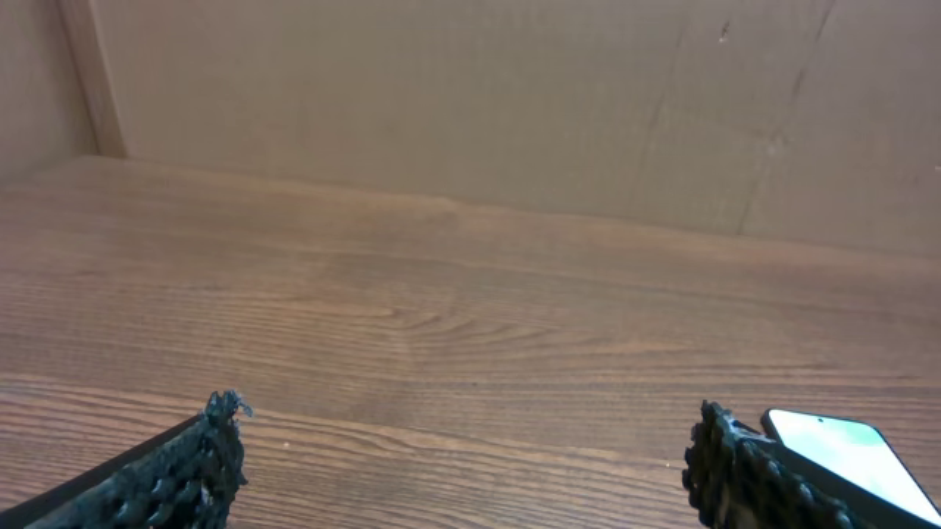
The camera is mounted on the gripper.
In the gripper's forward direction, the gap from the tips to the phone at pixel x=841, y=443 measures 16 cm.
The left-right offset of the phone at pixel x=841, y=443 with respect to the end effector is 25 cm right.
From the hand camera's perspective, the phone at pixel x=841, y=443 is offset from the gripper centerline by 17 cm down.
